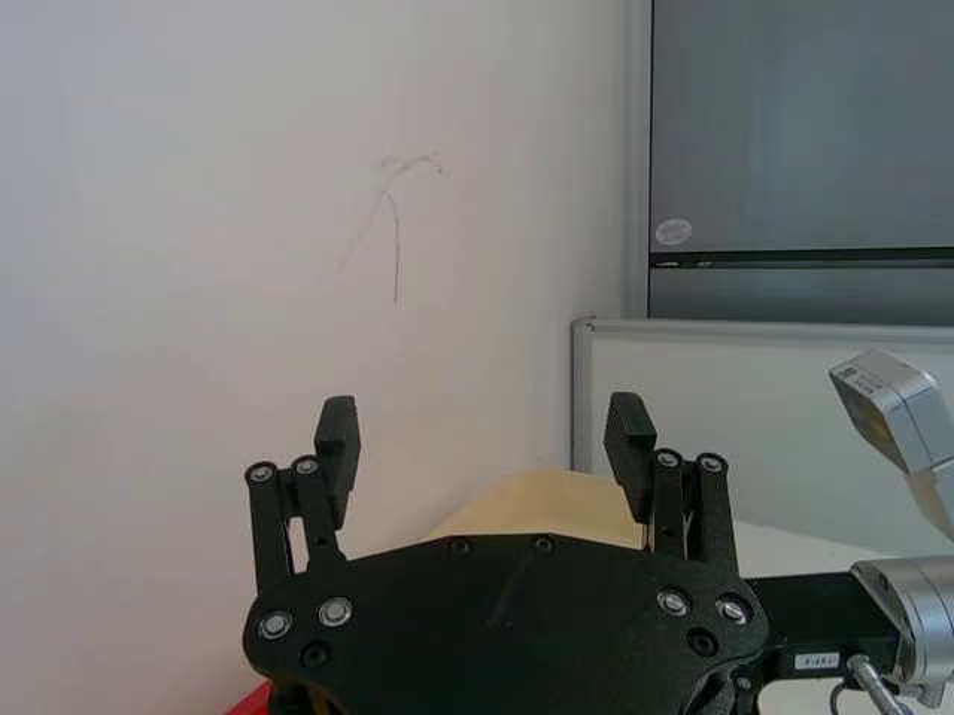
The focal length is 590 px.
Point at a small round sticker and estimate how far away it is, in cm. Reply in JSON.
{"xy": [674, 230], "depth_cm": 108.7}
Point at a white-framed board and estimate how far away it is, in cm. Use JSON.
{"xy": [746, 417], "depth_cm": 84.8}
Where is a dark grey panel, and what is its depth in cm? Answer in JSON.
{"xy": [805, 134], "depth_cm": 95.3}
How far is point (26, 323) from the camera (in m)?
0.326
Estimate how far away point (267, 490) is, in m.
0.148
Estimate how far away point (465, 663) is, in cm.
9.7
